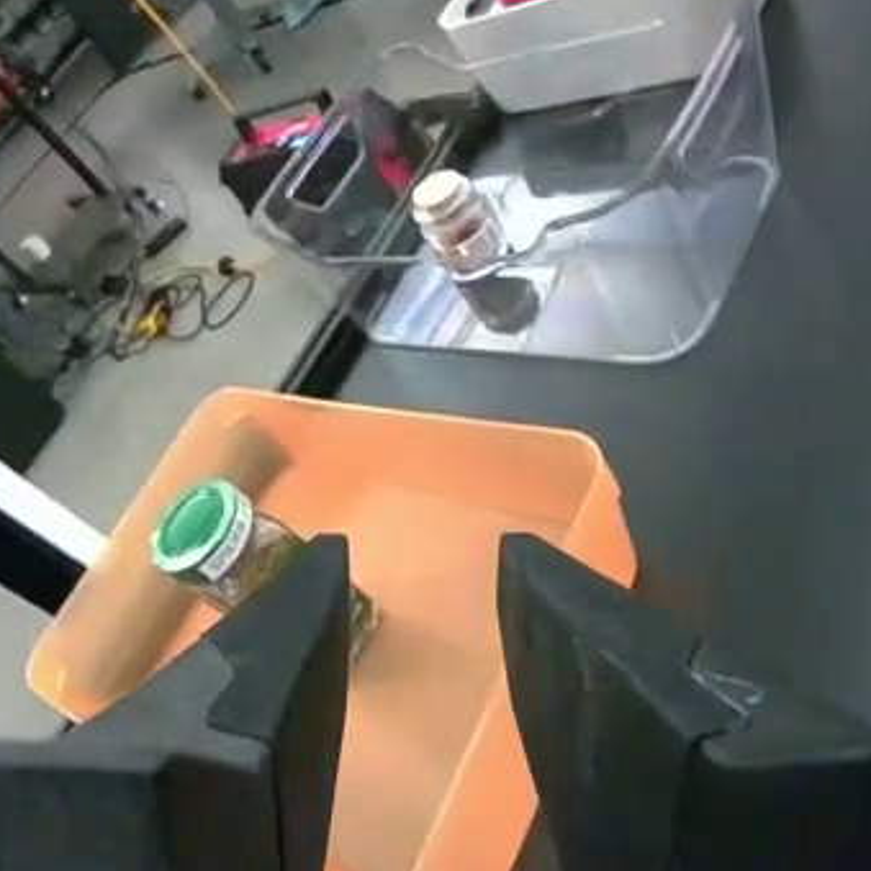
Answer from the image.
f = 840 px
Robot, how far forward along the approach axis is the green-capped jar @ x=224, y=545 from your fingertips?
0.193 m
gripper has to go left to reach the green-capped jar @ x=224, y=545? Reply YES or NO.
YES
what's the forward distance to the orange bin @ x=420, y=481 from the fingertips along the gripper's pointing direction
0.287 m
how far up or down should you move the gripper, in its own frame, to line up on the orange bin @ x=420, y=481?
down by 0.116 m
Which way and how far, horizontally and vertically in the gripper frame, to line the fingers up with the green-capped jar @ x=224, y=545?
left by 0.059 m and down by 0.102 m
